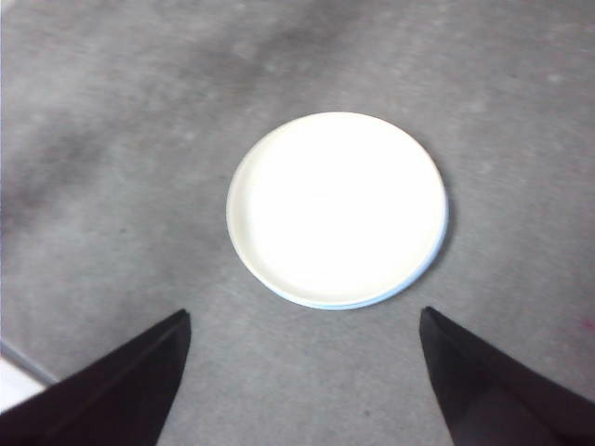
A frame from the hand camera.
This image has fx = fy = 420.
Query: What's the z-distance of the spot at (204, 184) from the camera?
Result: Around 0.467 m.
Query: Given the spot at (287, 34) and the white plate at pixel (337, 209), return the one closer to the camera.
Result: The white plate at pixel (337, 209).
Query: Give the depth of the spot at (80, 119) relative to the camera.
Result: Around 0.551 m.
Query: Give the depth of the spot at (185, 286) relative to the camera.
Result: Around 0.418 m.
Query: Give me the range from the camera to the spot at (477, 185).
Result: Around 0.415 m.
